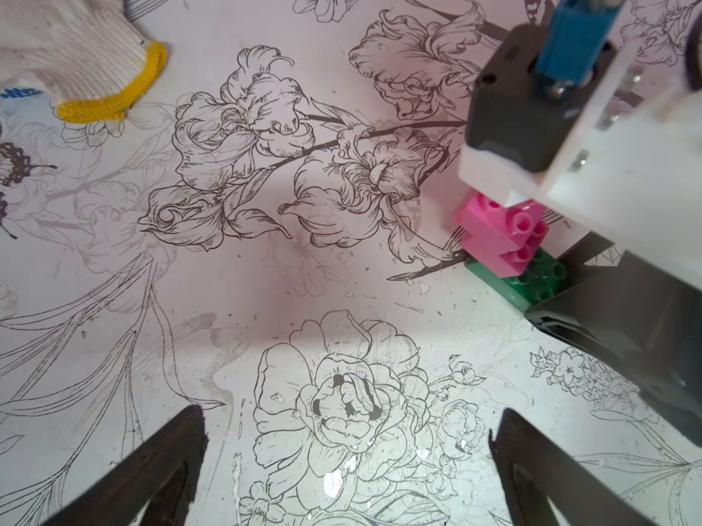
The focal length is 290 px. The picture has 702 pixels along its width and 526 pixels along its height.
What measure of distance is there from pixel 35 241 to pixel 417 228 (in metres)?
0.234

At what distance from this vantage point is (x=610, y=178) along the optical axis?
8.7 centimetres

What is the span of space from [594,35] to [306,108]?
6.46 inches

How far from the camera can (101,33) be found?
18.3cm

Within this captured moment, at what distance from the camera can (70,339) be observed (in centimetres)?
17.2

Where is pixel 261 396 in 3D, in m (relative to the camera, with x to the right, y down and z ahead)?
(-0.053, 0.073, 0.176)

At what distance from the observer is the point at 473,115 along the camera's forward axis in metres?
0.099

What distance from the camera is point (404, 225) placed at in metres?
0.195

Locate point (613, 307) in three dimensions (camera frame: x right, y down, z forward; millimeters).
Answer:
(91, 15, 103)

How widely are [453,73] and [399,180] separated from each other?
8.8 cm

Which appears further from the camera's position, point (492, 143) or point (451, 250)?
point (451, 250)

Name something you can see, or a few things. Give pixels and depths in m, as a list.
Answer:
- desk (263,291): 0.183 m
- rolled yellow cuff (119,99): 0.180 m
- longer dark green brick (534,280): 0.171 m
- lego (509,247): 0.143 m
- limp white ribbed knit glove (57,50): 0.181 m

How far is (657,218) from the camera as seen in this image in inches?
3.33

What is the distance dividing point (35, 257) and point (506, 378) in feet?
0.968

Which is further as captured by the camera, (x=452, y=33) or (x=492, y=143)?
(x=452, y=33)

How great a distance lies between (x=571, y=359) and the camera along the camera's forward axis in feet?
0.628

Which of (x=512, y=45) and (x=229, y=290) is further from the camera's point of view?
(x=229, y=290)

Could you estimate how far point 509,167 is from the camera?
0.333ft
